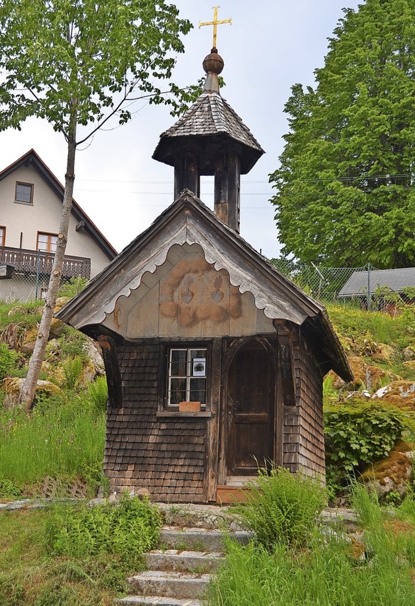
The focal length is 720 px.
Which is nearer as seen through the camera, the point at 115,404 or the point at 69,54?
the point at 115,404

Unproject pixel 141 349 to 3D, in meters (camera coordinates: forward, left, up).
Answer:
(10.74, 0.99, -0.70)

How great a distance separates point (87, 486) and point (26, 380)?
5.89 m

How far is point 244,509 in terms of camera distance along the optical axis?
330 inches

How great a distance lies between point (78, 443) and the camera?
12461mm

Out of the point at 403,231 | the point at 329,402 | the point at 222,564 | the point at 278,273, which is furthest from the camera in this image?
the point at 403,231

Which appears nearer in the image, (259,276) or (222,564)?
(222,564)

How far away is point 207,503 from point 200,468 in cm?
48

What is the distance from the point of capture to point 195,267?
10453 mm

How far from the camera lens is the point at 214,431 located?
399 inches

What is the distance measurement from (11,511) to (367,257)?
22.8m

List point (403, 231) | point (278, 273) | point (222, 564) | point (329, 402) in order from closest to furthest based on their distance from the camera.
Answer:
point (222, 564)
point (278, 273)
point (329, 402)
point (403, 231)

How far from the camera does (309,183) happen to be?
101 ft

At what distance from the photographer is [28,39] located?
54.9 ft

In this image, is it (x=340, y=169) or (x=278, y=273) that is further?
(x=340, y=169)

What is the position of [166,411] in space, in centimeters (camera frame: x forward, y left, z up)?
(1038, 59, -158)

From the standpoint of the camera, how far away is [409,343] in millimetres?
22328

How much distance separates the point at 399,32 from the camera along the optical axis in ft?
100.0

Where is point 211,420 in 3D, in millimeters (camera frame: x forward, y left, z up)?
(10164, -51, -1668)

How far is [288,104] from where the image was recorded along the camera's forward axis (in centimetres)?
3488

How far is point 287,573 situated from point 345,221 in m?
22.9

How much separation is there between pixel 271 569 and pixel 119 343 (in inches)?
180

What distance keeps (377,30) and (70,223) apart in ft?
52.7
